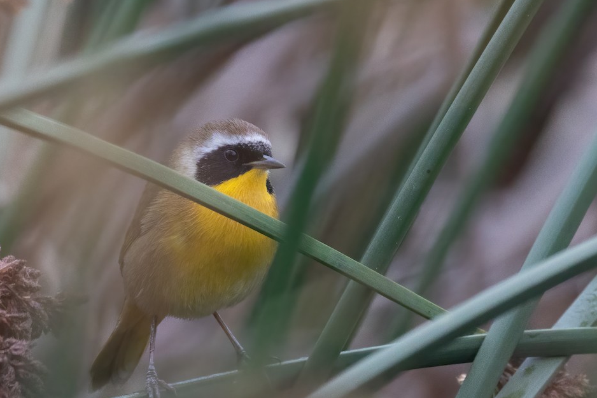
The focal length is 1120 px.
Hey, how wide's the small bird?
[A] 4.9cm
[B] 9.4cm
[A] 4.9cm
How far off is the small bird from whoever took this picture?
[A] 54.7cm
[B] 25.2cm
[C] 37.1cm
[D] 80.5cm
[C] 37.1cm
